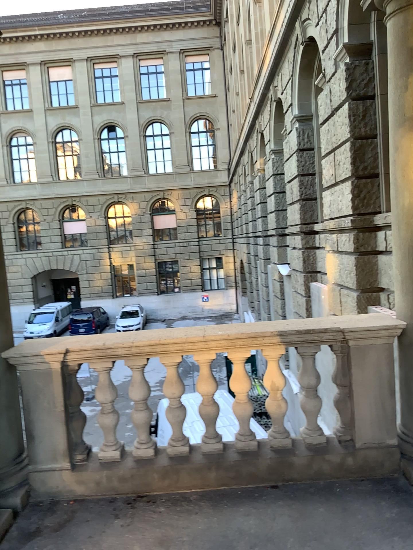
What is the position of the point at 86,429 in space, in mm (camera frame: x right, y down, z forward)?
(-793, 1068, 3025)

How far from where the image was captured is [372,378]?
2.89 meters

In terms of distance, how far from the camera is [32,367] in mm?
2893

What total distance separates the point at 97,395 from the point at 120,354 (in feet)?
1.10

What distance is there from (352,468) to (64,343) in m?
2.01

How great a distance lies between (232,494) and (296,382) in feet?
2.62

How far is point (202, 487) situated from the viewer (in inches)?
113

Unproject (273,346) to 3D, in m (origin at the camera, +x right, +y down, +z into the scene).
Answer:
(0.44, 0.50, 2.94)

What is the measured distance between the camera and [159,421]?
118 inches

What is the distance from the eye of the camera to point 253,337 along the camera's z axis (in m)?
2.94

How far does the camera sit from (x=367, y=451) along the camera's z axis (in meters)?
2.92

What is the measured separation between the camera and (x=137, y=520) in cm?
264

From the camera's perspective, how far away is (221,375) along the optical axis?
297cm

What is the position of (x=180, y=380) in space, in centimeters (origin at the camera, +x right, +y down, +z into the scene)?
(-16, 73, 297)

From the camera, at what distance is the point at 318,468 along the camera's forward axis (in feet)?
9.57

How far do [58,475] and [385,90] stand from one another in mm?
3293

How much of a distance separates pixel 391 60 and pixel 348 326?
5.60ft

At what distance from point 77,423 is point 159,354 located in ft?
2.38
